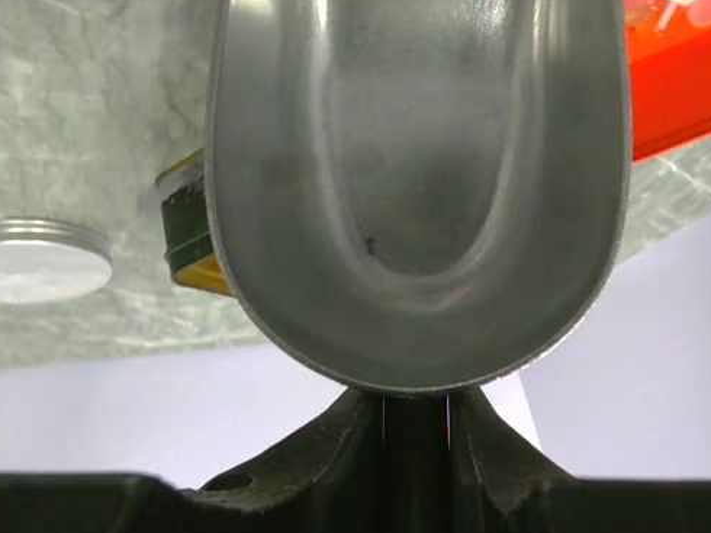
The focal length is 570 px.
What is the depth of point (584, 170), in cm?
12.1
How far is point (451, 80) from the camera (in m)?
0.131
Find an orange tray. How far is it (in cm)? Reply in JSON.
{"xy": [698, 82], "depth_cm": 28.8}
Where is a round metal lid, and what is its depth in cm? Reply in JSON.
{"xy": [18, 260], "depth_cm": 31.0}
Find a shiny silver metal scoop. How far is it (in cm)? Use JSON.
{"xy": [418, 129], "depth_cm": 13.3}
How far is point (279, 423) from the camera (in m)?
0.624
